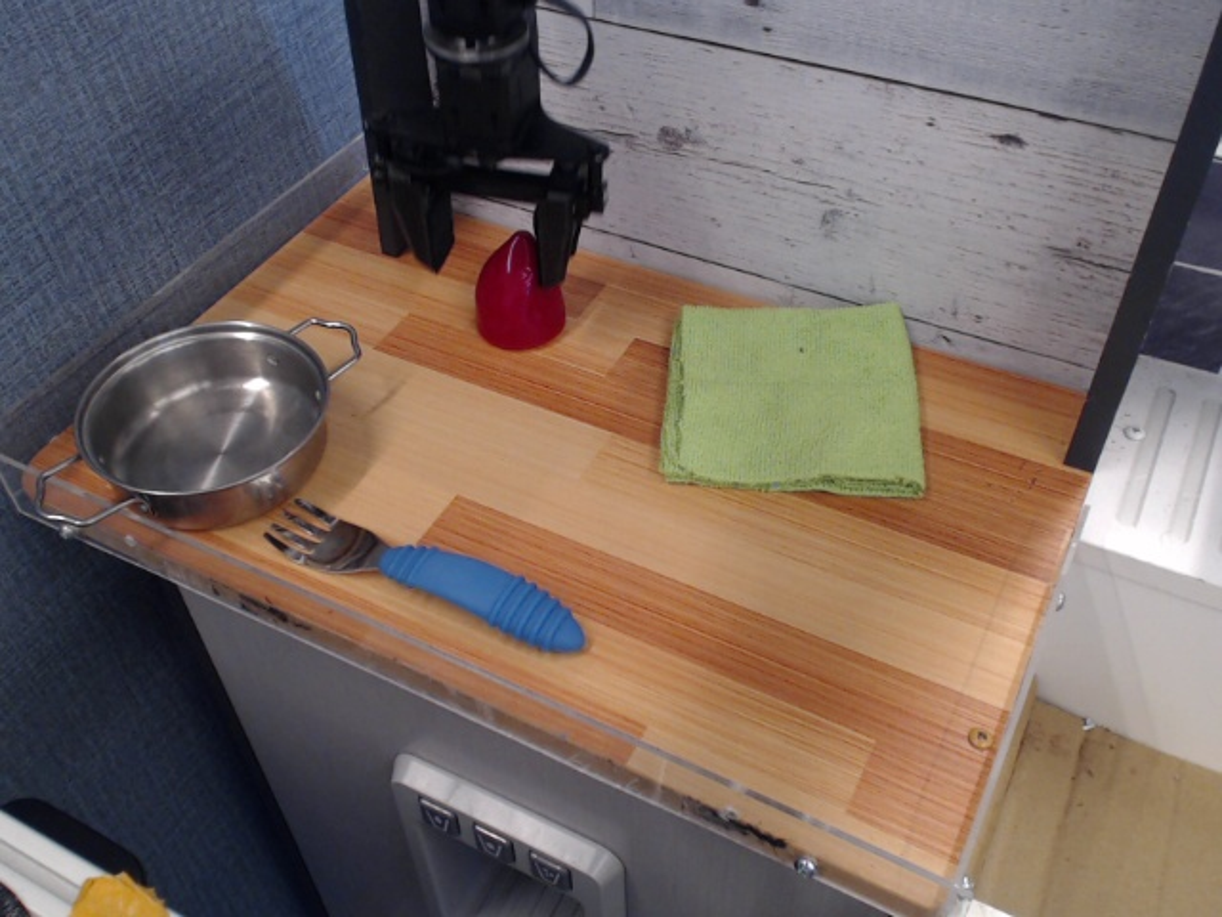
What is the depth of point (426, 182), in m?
0.49
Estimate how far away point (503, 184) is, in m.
0.48
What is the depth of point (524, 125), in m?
0.48
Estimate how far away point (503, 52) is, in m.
0.43
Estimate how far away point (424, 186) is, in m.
0.49
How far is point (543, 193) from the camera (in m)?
0.48
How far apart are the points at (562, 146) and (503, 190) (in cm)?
3.3
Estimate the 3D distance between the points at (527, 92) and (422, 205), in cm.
6.4
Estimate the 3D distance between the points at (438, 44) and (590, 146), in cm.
7.2
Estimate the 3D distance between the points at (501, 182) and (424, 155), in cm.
3.7
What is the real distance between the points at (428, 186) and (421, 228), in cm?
2.0
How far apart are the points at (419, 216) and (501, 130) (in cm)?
6.0
